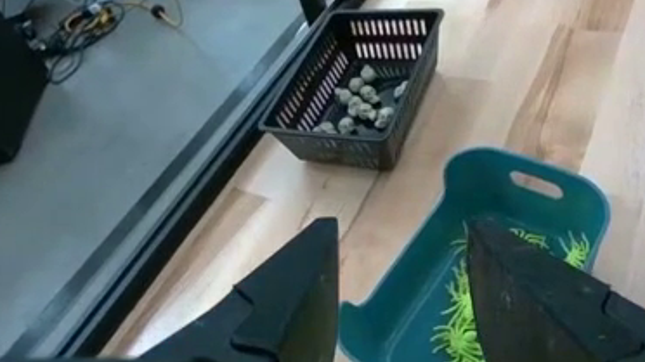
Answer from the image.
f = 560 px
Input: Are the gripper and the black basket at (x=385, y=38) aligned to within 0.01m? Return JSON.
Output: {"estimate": false}
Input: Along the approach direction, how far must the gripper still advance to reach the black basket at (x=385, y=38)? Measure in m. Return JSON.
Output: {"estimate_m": 0.421}
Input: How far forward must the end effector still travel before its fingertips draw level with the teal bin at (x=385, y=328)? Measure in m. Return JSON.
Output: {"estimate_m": 0.183}
